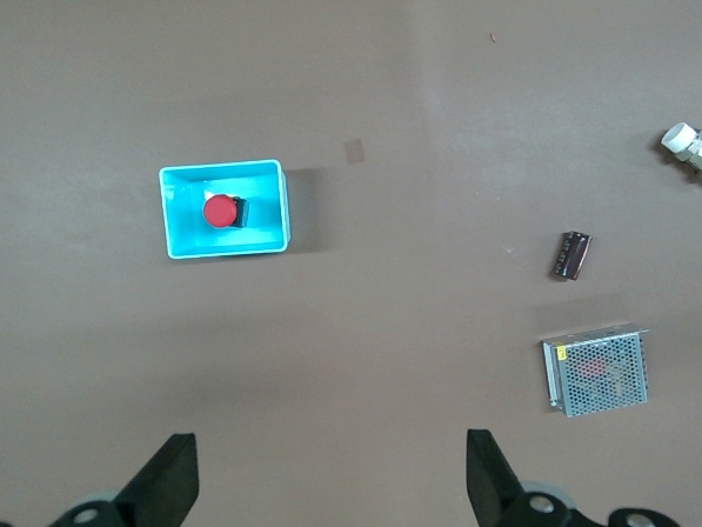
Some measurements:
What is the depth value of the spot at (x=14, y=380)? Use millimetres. 647 mm
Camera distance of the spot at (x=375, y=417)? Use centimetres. 63.9 cm
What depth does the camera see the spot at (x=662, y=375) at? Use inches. 24.5 in
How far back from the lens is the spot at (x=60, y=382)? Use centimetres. 64.6 cm
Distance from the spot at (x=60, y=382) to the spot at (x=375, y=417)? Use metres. 0.447 m
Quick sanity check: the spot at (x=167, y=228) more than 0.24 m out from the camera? yes
